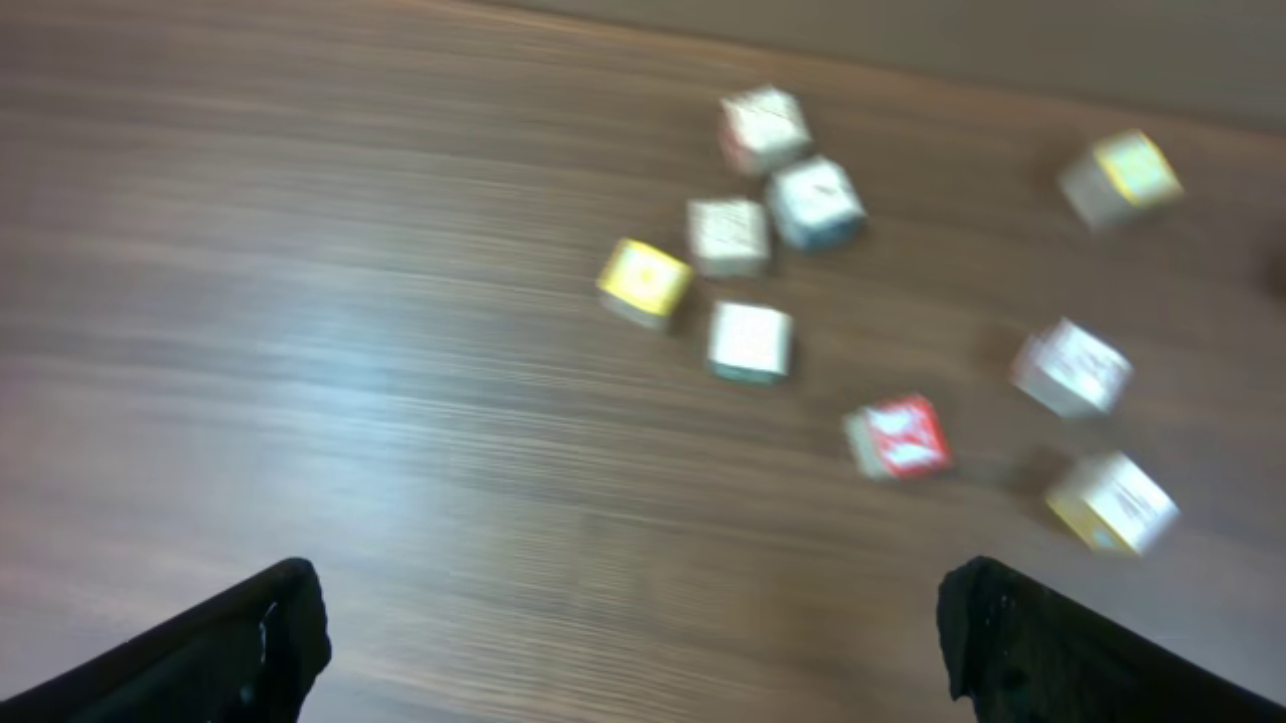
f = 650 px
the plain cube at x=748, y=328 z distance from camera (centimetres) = 31.3
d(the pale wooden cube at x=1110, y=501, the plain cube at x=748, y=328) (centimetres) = 17.9
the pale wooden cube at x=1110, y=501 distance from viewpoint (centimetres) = 29.0
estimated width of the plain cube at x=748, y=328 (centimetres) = 3.7
